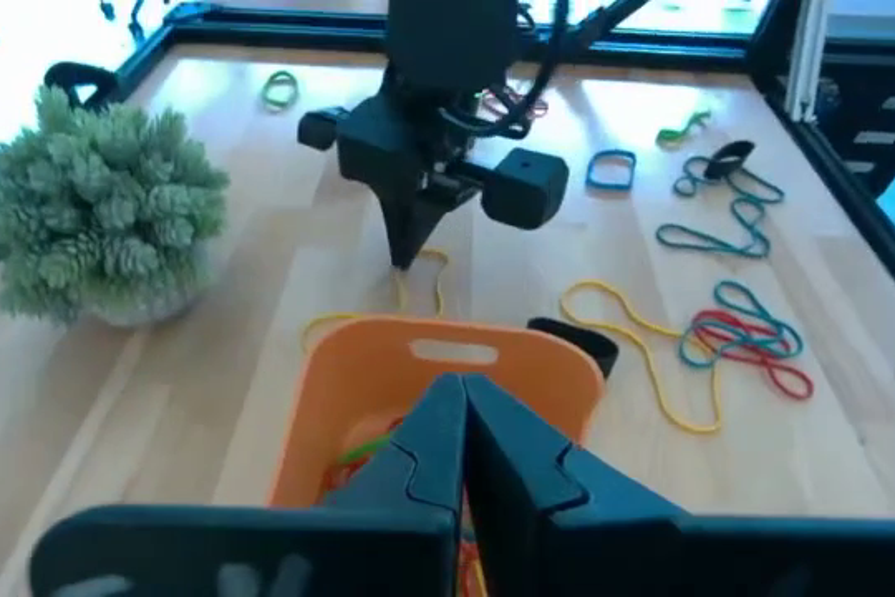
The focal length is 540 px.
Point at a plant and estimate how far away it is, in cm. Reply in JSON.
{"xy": [85, 204], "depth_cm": 28.9}
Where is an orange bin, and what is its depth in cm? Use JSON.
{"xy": [368, 375], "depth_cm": 30.1}
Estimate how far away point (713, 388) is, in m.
0.344
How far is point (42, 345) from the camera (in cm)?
36.4
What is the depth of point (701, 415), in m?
0.332
